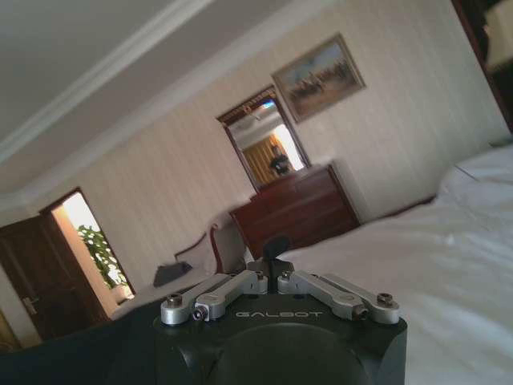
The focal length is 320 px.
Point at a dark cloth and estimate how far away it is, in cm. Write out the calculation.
Pixel: (168, 273)
Opposite edges: (153, 278), (188, 264)
Span in the image = sqrt((188 - 153)^2 + (278 - 264)^2) = 38 px
Actual span: about 44.8 cm
Depth = focal length * actual span / span in the image = 320 * 44.8 / 38 = 377.3 cm
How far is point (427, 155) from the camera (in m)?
3.112
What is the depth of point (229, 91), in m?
3.570
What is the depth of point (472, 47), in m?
2.808
